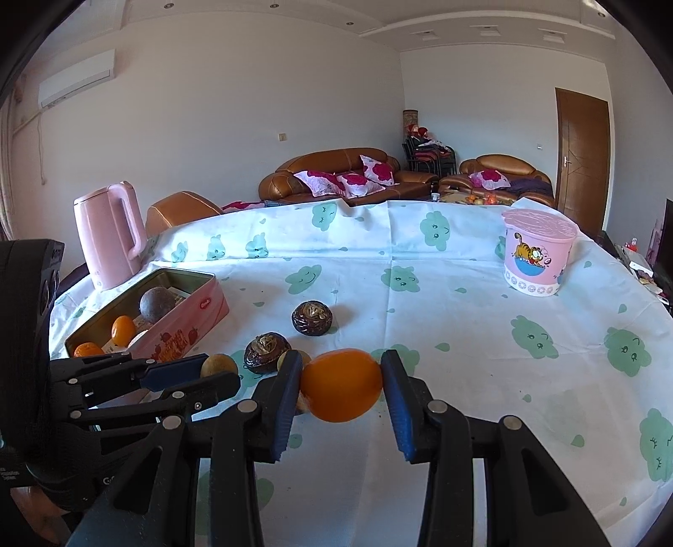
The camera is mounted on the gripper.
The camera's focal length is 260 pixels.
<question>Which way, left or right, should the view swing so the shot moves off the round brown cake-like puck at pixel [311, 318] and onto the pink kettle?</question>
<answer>left</answer>
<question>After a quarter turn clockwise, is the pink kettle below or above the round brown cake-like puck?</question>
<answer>above</answer>
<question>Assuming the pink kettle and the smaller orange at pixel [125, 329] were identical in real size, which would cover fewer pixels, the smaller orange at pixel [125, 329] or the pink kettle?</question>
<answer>the pink kettle</answer>
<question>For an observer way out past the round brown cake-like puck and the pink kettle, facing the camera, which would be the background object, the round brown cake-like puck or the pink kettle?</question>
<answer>the round brown cake-like puck</answer>
